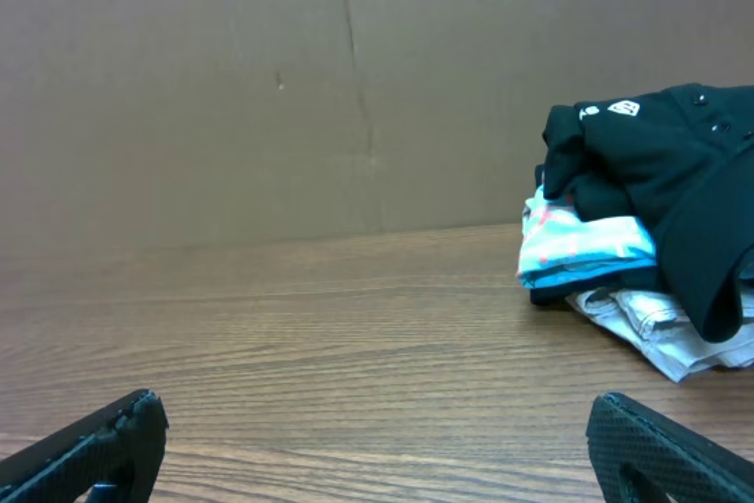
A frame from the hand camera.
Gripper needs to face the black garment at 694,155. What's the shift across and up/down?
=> 0.212 m to the right, 0.004 m up
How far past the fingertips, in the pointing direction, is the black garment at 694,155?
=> 0.229 m
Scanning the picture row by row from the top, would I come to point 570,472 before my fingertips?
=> no
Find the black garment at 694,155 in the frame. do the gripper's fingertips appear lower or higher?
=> lower
